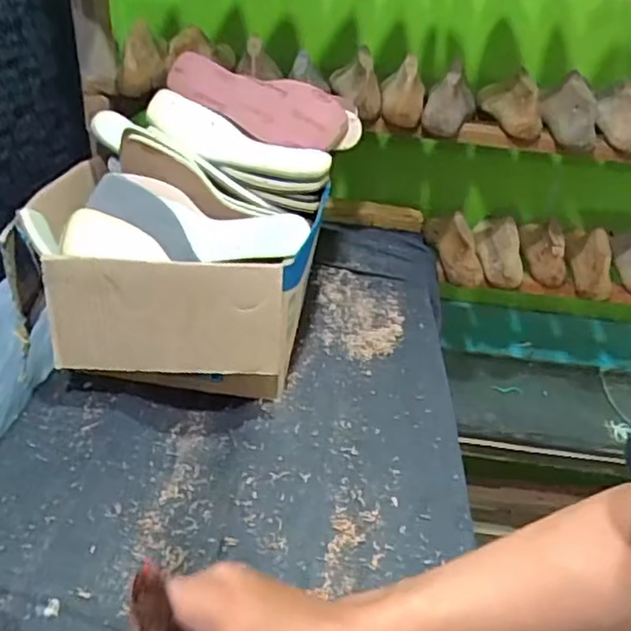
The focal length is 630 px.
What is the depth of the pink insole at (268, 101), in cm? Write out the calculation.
Edges: (166, 80), (347, 130)
Actual size ≈ 24.3 cm
Apparent size = √((347 - 166)² + (130 - 80)²) = 188 px
Distance = focal length · actual size / apparent size = 630 · 24.3 / 188 = 81.4 cm
